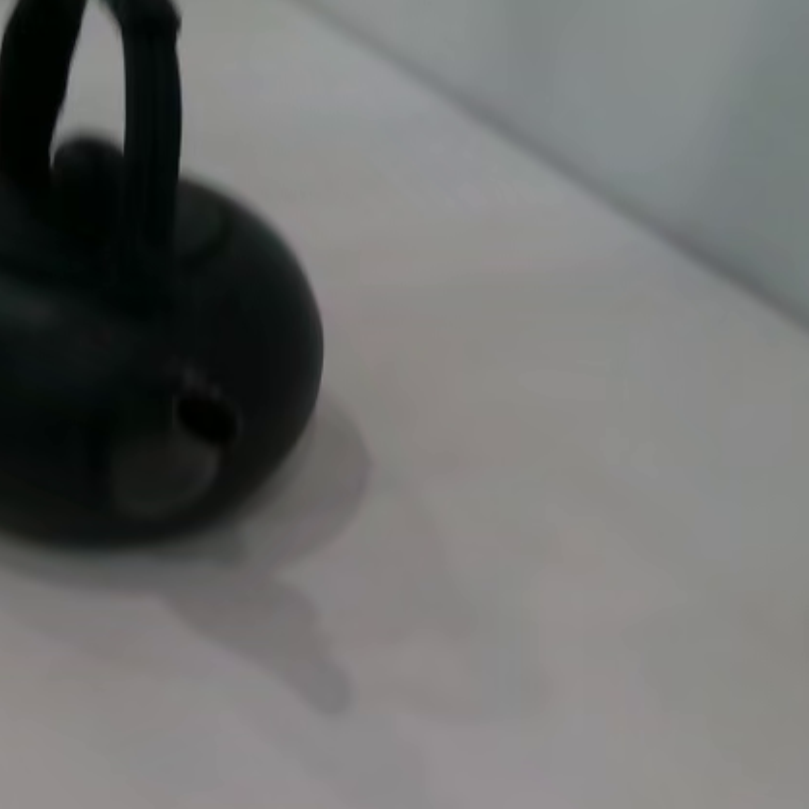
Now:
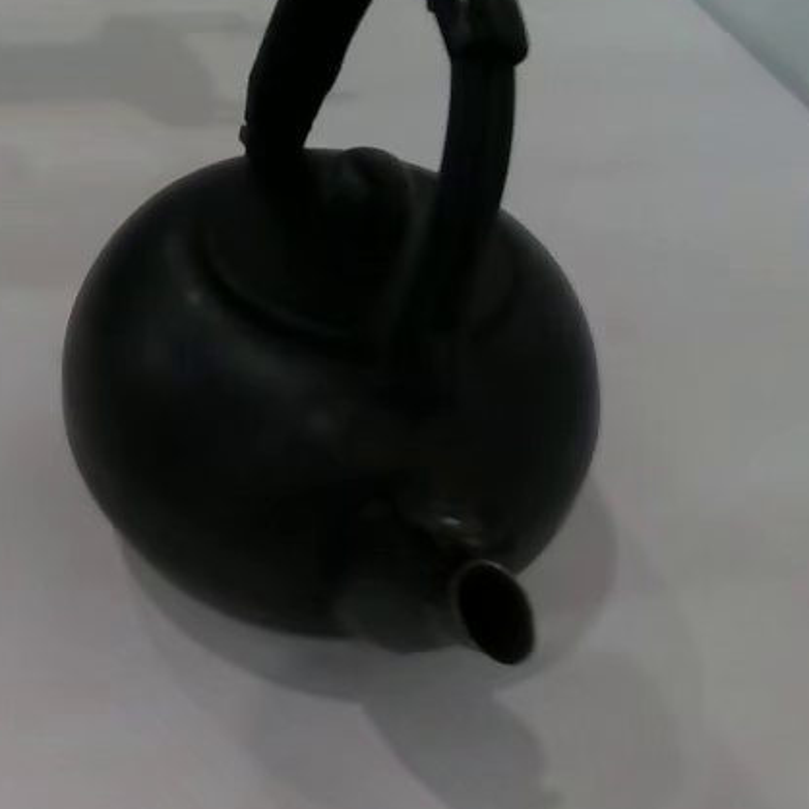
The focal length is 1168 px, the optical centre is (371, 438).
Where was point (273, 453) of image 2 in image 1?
[35, 364]
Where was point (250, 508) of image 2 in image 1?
[23, 414]
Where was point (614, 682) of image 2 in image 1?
[368, 553]
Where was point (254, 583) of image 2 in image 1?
[38, 484]
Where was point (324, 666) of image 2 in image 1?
[119, 574]
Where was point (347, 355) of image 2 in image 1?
[85, 279]
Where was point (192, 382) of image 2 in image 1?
out of view
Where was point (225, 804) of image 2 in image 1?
[40, 680]
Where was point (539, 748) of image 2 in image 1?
[308, 605]
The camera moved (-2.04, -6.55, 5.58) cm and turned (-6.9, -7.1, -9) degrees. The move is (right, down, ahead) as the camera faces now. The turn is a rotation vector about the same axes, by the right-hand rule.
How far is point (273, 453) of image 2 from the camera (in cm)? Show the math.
Match in image 1: (35, 364)
Lens distortion: small
Corrected for the turn = (35, 364) rotated by (6.9, 7.1, 9) degrees = (209, 185)
Disparity in y = 185 − 453 = -268 px
Pixels from centre = 185 − 438 = -253 px
Depth = (focal length × move down − pixels from centre × move ahead) ÷ disparity = (1168 × (-6.55) − (-253) × 5.58) ÷ (-268) = (-7650.4 − (-1411.74)) ÷ (-268) = -6238.66 ÷ (-268) = 23.3 cm
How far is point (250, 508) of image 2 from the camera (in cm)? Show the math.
Match in image 1: (23, 414)
Lens distortion: small
Corrected for the turn = (23, 414) rotated by (6.9, 7.1, 9) degrees = (191, 233)
Disparity in y = 233 − 508 = -275 px
Pixels from centre = 233 − 438 = -205 px
Depth = (focal length × move down − pixels from centre × move ahead) ÷ disparity = (1168 × (-6.55) − (-205) × 5.58) ÷ (-275) = (-7650.4 − (-1143.9)) ÷ (-275) = -6506.5 ÷ (-275) = 23.7 cm
